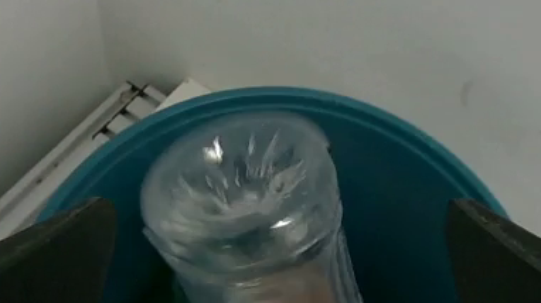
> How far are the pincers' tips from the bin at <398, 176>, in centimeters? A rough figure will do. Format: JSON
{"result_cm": 18}
